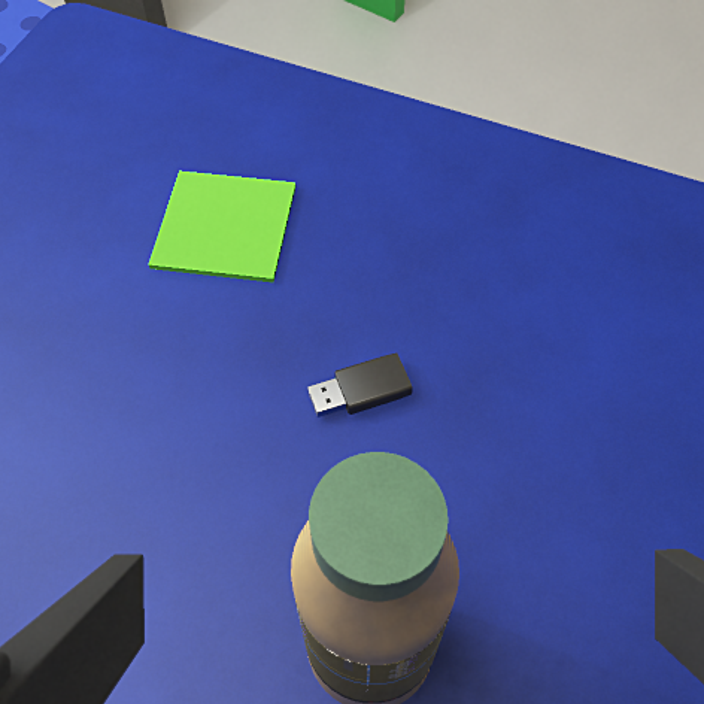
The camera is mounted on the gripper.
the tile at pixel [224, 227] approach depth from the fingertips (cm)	22
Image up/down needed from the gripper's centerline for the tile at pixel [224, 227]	up
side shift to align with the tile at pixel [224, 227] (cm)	6 left
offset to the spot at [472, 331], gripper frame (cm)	4 right / 5 up / 19 forward
